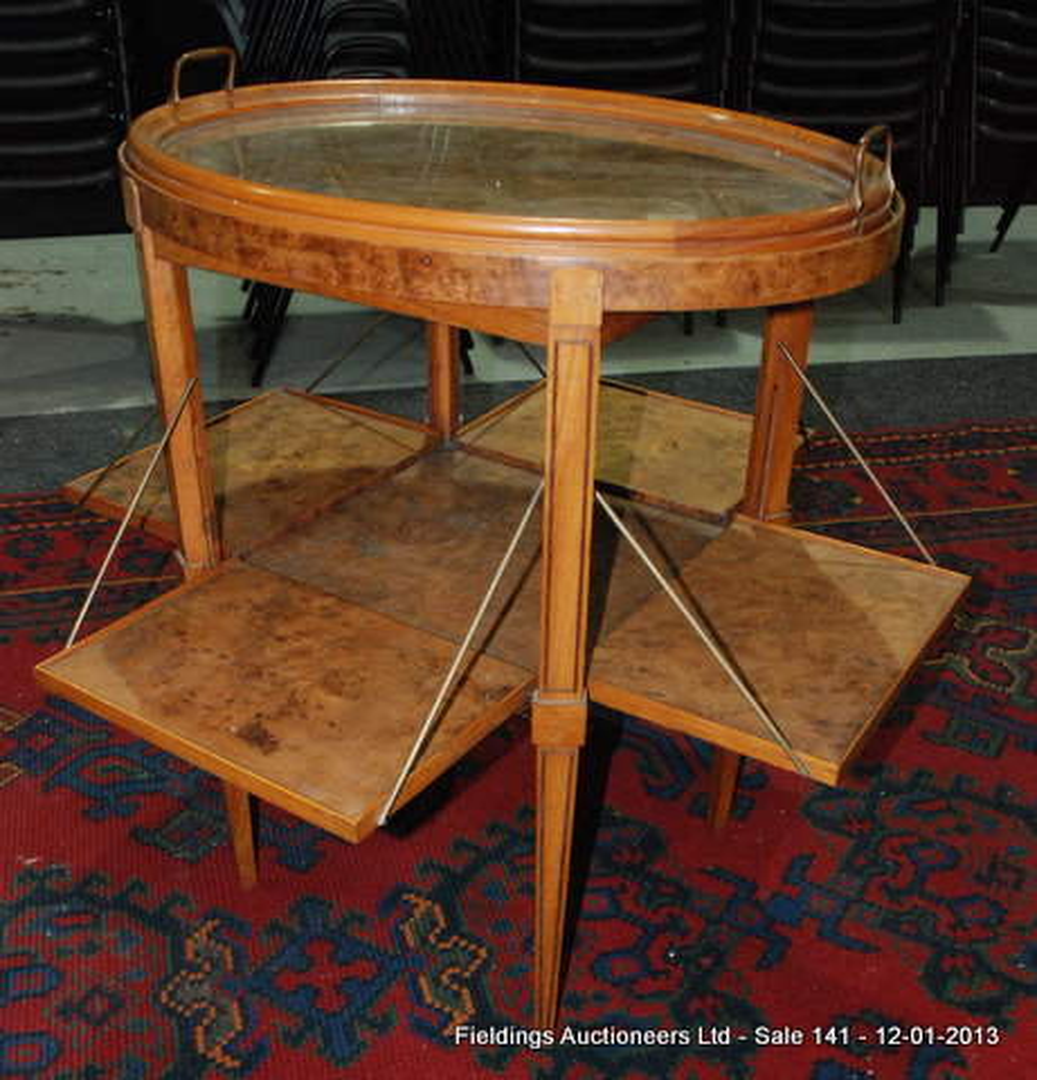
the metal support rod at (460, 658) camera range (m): 1.591
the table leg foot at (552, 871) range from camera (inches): 64.6
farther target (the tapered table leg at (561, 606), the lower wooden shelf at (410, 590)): lower wooden shelf
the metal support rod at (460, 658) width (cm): 0.5
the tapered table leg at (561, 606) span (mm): 569
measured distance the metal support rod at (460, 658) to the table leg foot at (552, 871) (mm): 199
